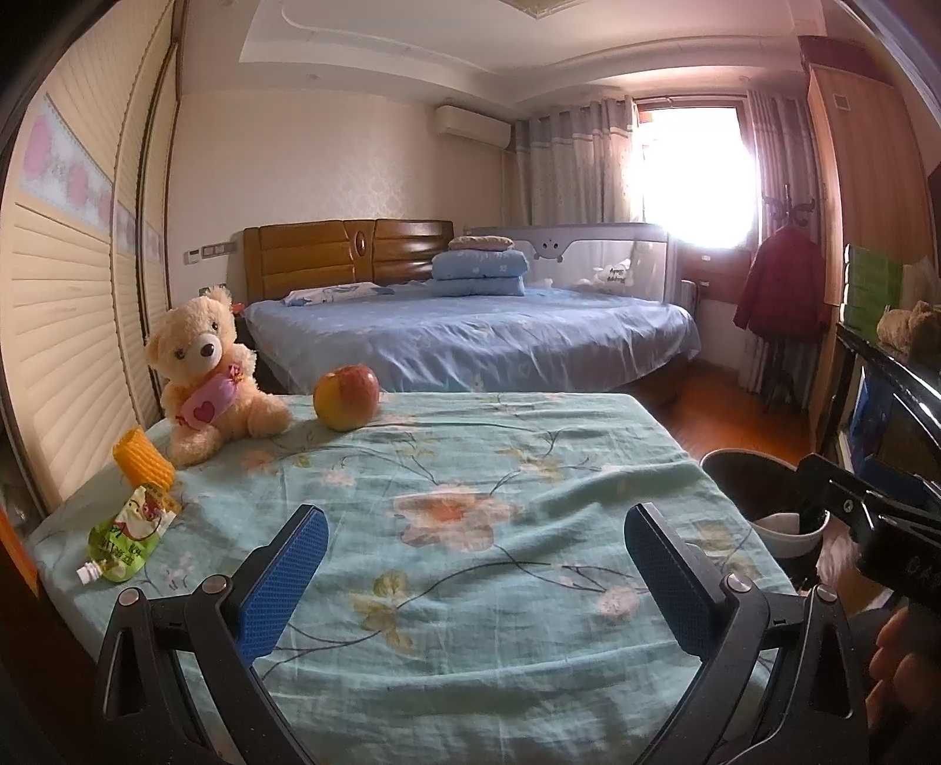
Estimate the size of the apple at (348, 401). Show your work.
Real size ≈ 8.3 cm
Edges: (337, 368), (357, 428)
Apparent size = sqrt((357 - 337)^2 + (428 - 368)^2) = 63 px
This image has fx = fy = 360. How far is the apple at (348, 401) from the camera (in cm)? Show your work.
Depth = focal length * real size / apparent size = 360 * 8.3 / 63 = 47.4 cm
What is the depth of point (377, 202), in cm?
243.1
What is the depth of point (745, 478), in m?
0.416
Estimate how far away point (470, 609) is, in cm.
21.2
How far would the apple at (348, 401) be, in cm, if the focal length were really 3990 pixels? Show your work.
Depth = focal length * real size / apparent size = 3990 * 8.3 / 63 = 525.7 cm
